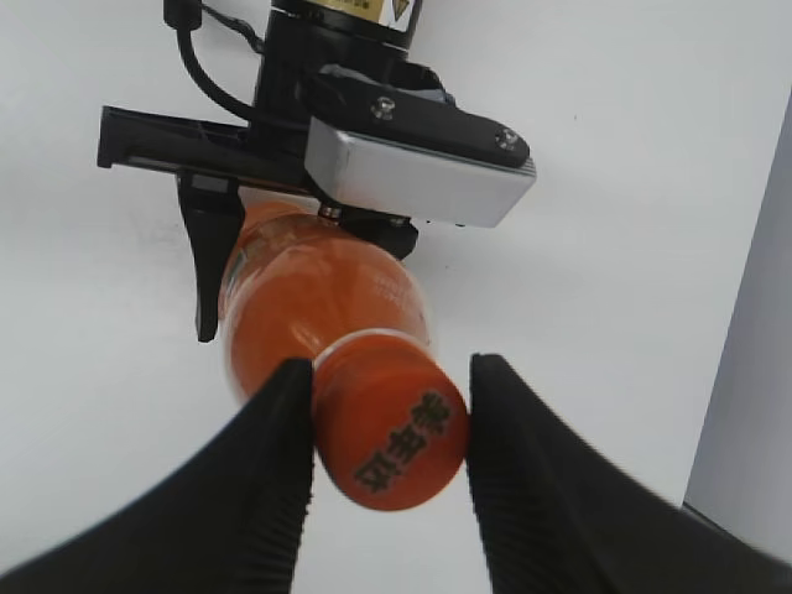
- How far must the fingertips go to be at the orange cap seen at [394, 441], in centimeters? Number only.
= 1
